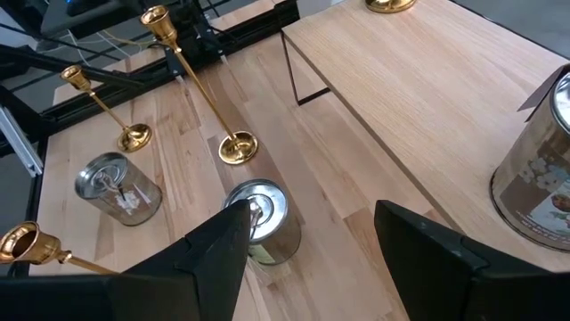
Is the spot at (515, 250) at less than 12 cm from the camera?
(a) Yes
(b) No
b

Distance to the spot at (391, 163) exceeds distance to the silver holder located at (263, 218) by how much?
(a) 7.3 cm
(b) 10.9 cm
b

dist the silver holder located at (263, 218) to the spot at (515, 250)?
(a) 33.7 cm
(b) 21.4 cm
b

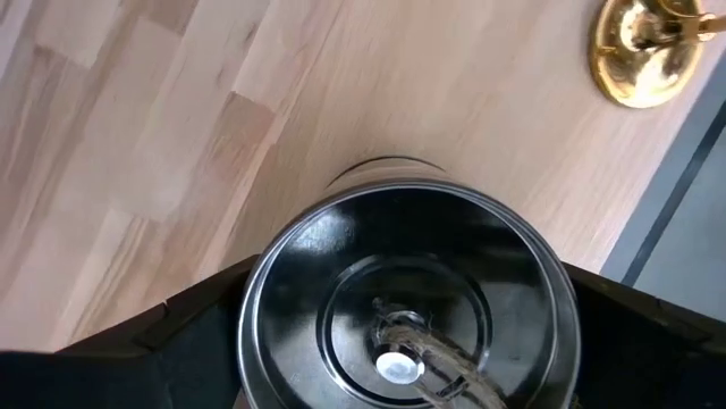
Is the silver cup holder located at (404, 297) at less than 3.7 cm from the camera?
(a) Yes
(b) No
b

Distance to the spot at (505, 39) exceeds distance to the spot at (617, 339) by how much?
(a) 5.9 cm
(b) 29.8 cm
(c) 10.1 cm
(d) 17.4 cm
c

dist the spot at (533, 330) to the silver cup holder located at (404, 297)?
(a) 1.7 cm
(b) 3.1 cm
b

